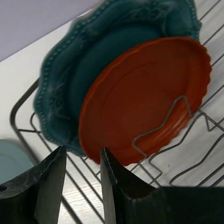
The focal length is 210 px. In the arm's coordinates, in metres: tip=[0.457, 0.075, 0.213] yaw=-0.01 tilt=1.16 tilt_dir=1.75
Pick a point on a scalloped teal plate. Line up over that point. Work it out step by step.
Scalloped teal plate: at (59, 90)
Spot straight below the gripper: (136, 166)
Offset right in the picture ~ -0.037 m
Offset up in the picture ~ 0.064 m
Picture right, in the arm's axes = (cos(yaw), sin(yaw)) = (cos(-0.01), sin(-0.01)) = (1.000, -0.010)
Picture up, in the arm's axes = (-sin(yaw), cos(yaw)) = (0.010, 1.000)
Move = offset right * picture right + offset up * picture up = -0.037 * (1.000, -0.010) + 0.064 * (0.010, 1.000) = (-0.036, 0.064) m
Target = tip + move = (0.457, 0.075) + (-0.036, 0.064) = (0.421, 0.139) m
Length of the move = sqrt((-0.036)**2 + 0.064**2) = 0.073 m
Lined up to begin with (within 0.02 m)? 0.073 >= 0.02, so no
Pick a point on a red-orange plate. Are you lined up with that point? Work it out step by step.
Red-orange plate: at (144, 100)
Spot straight below the gripper: (136, 166)
Offset right in the picture ~ 0.030 m
Offset up in the picture ~ 0.069 m
Picture right, in the arm's axes = (cos(yaw), sin(yaw)) = (cos(-0.01), sin(-0.01)) = (1.000, -0.010)
Picture up, in the arm's axes = (-sin(yaw), cos(yaw)) = (0.010, 1.000)
Move = offset right * picture right + offset up * picture up = 0.030 * (1.000, -0.010) + 0.069 * (0.010, 1.000) = (0.031, 0.069) m
Target = tip + move = (0.457, 0.075) + (0.031, 0.069) = (0.488, 0.144) m
Length of the move = sqrt(0.031**2 + 0.069**2) = 0.076 m
Lined up (within 0.02 m)? 0.076 >= 0.02, so no
